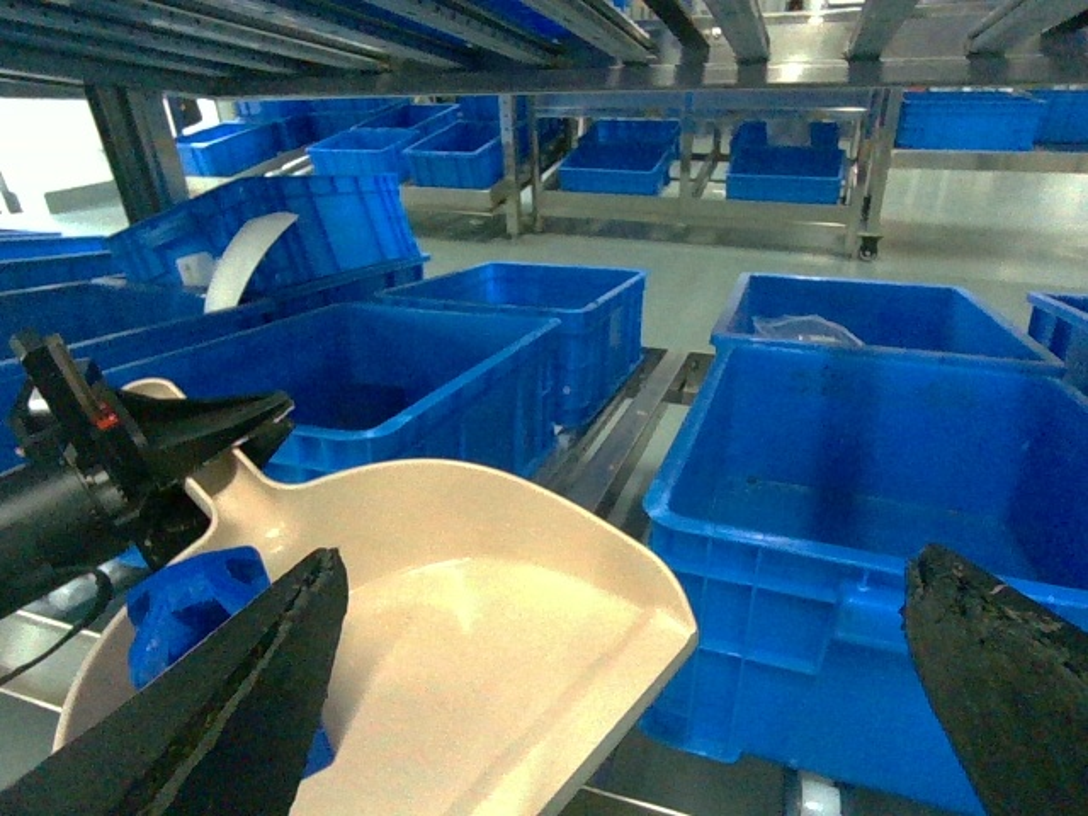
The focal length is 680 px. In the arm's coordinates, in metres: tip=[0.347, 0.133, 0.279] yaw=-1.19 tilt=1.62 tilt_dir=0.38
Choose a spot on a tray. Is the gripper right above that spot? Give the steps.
Tray: at (493, 629)
Where the gripper would land: below the image
Error right in the image ≈ -0.043 m
Error up in the image ≈ 0.155 m
Image right, in the arm's axes = (cos(yaw), sin(yaw)) = (cos(-1.19), sin(-1.19)) = (0.372, -0.928)
Image up, in the arm's axes = (-sin(yaw), cos(yaw)) = (0.928, 0.372)
Move = error right × image right + error up × image up = -0.043 × (0.372, -0.928) + 0.155 × (0.928, 0.372) = (0.128, 0.098) m
New position = tip + move = (0.347, 0.133) + (0.128, 0.098) = (0.475, 0.231) m
Length of the move = √(0.128² + 0.098²) = 0.161 m
Lined up (within 0.02 m)? 0.161 ≥ 0.02, so no
